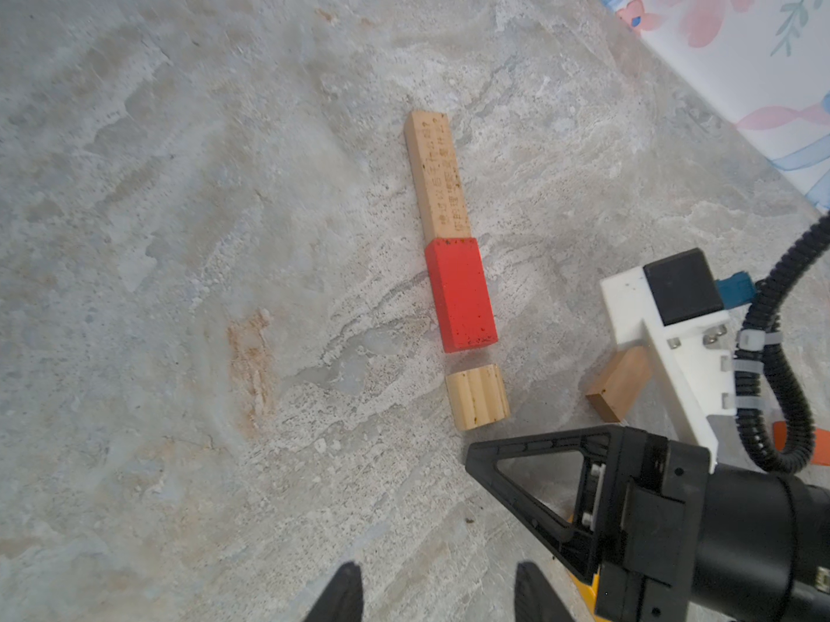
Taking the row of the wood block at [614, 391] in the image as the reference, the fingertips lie below it.
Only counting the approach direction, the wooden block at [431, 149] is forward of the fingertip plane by 19.1 centimeters.
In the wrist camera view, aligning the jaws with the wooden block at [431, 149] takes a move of 0.5 centimeters left and 8.6 centimeters up.
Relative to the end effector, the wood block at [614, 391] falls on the right.
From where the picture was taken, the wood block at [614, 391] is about 25.4 centimeters away.
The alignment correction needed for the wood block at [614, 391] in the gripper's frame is 11.3 centimeters right and 4.6 centimeters down.
